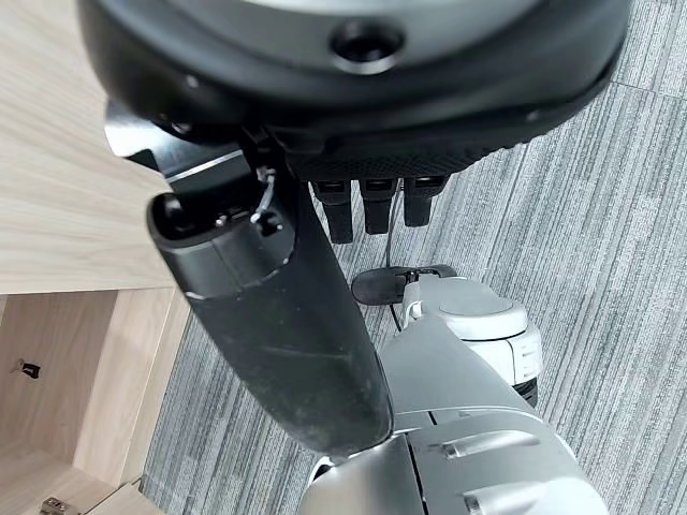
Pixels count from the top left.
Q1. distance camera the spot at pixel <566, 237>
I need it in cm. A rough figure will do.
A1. 54 cm

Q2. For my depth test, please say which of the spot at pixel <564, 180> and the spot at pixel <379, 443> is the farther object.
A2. the spot at pixel <564, 180>

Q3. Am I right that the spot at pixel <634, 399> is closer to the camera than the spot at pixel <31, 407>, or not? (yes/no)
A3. yes

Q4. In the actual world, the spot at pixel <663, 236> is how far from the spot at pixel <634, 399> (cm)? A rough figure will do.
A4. 27 cm

